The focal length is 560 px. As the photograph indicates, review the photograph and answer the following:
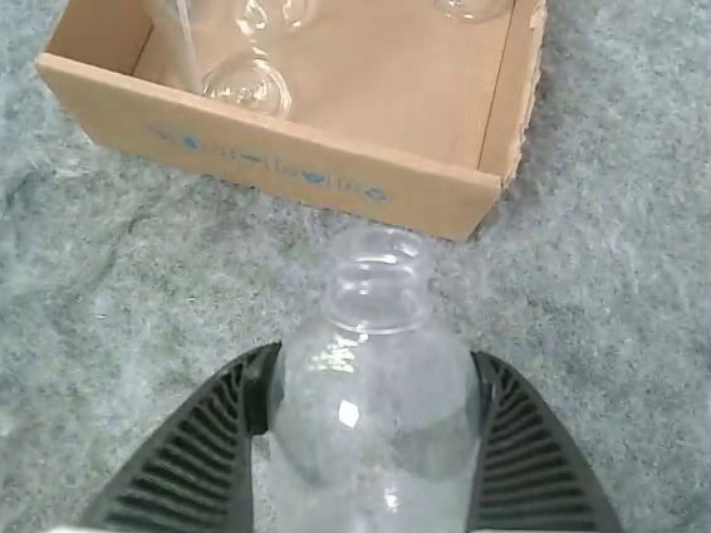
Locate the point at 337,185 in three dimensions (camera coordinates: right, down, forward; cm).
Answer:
(-0.6, -2.9, 20.0)

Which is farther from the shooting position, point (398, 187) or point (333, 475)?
point (398, 187)

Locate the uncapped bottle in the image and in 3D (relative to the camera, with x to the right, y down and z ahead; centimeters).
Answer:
[369, 426], at (0.3, 3.4, 11.9)

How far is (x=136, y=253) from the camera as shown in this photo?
0.219 meters

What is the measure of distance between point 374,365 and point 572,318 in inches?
4.61

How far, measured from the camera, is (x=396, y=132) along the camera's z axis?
235mm

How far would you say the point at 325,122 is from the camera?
23.7cm

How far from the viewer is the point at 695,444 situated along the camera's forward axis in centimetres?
19.8

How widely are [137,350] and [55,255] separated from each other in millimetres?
50

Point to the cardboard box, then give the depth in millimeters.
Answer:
[276,175], 207 millimeters

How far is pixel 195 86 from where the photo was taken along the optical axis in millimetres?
241

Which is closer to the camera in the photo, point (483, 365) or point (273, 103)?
point (483, 365)

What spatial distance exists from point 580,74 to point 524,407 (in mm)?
184

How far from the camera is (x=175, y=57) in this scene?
0.816 ft

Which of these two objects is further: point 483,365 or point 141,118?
point 141,118

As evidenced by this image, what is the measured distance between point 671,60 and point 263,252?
194mm

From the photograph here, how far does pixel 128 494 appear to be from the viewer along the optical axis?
85 mm

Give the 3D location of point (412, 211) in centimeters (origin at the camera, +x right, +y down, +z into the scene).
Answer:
(2.1, -2.0, 20.3)

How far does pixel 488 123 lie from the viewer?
0.234 meters
